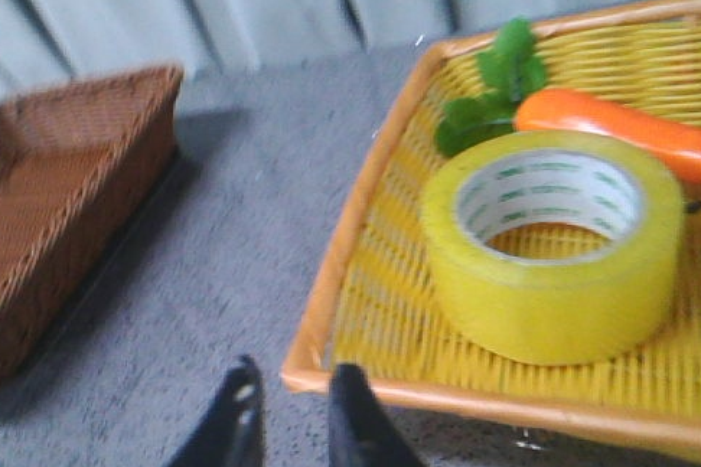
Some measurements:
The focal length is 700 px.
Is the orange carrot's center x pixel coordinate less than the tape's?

no

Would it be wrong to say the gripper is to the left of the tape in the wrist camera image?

no

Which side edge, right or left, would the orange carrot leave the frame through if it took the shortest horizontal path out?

right

